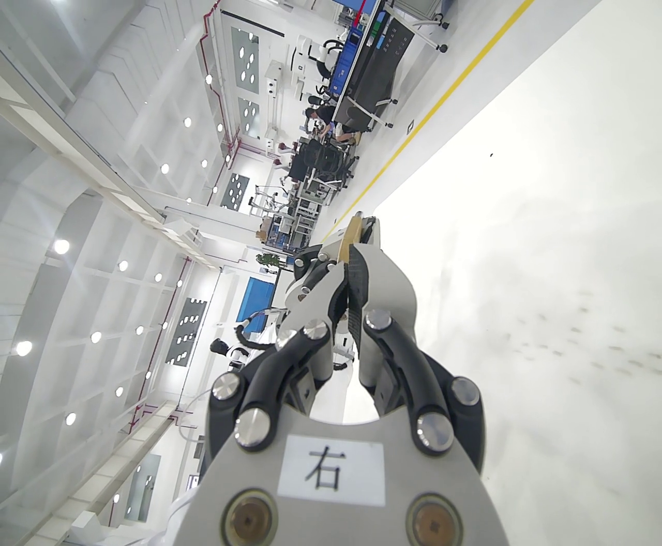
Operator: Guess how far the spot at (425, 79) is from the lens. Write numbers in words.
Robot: two hundred seventy-eight centimetres
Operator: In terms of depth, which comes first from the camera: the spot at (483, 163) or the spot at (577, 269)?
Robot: the spot at (577, 269)
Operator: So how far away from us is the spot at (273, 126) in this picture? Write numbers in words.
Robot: six hundred fifty-seven centimetres
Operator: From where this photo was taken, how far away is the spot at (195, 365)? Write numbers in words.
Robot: six hundred forty-four centimetres
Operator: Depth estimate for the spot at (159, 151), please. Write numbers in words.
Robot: four hundred eighty-six centimetres
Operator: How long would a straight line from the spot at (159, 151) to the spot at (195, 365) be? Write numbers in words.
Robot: five hundred thirty centimetres
